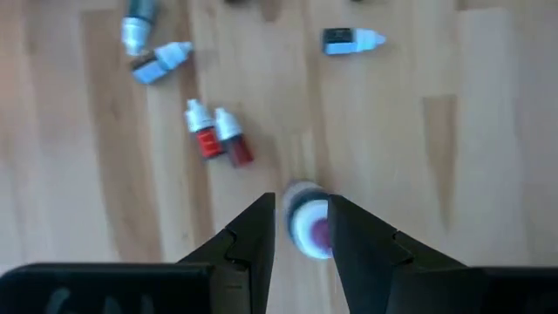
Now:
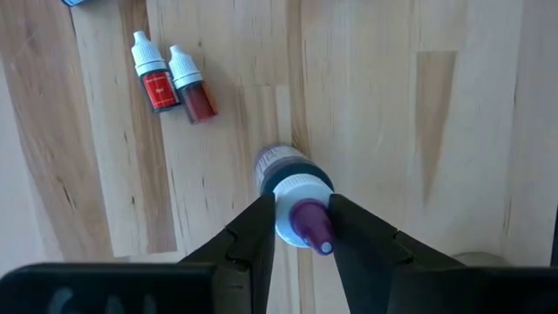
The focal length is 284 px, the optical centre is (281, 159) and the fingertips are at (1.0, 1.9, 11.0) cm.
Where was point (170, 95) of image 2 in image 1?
[216, 146]
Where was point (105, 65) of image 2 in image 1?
[167, 126]
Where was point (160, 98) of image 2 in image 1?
[209, 149]
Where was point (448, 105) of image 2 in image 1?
[455, 139]
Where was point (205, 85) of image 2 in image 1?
[244, 136]
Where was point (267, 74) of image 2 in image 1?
[294, 125]
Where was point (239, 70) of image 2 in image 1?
[271, 123]
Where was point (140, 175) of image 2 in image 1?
[191, 213]
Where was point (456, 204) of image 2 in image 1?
[477, 224]
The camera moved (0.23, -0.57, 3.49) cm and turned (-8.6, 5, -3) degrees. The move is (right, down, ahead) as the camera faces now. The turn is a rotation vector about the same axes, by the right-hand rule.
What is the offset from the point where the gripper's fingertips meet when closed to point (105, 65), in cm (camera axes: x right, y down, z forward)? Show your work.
In image 1: (167, 126)
Lens distortion: small
Without the rotation = (167, 126) rotated by (8.6, -5, 3) degrees = (136, 72)
Parallax in x = 136 - 105 = 31 px
Pixels from centre = 136 - 281 = -145 px
Depth = (focal length * move right - pixels from centre * move ahead) / parallax = (284 * 0.23 - (-145) * 3.49) / 31 = (65.32 - (-506.05)) / 31 = 571.37 / 31 = 18.4 cm
Right of the camera = (x - centre x) * depth / focal length = (105 - 281) * 18.4 / 284 = -11.4 cm
Down from the camera = (y - centre y) * depth / focal length = (65 - 159) * 18.4 / 284 = -6.1 cm
From the fingertips = (right, down, depth) - fingertips = (-11.4, -6.1, 18.4) - (1.0, 1.9, 11.0) = (-12.4, -8.0, 7.4) cm
Would closing now pinch that exact spot? no
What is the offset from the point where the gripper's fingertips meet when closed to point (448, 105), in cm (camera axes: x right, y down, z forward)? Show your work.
In image 1: (455, 139)
Lens distortion: small
Without the rotation = (455, 139) rotated by (8.6, -5, 3) degrees = (427, 106)
Parallax in x = 427 - 448 = -21 px
Pixels from centre = 427 - 281 = 146 px
Depth = (focal length * move right - pixels from centre * move ahead) / parallax = (284 * 0.23 - 146 * 3.49) / (-21) = (65.32 - 509.54) / (-21) = -444.22 / (-21) = 21.2 cm
Right of the camera: about 12.7 cm
Down from the camera: about -4.1 cm
From the fingertips = (right, down, depth) - fingertips = (12.7, -4.1, 21.2) - (1.0, 1.9, 11.0) = (11.7, -6.0, 10.2) cm
Would closing now pinch that exact spot? no
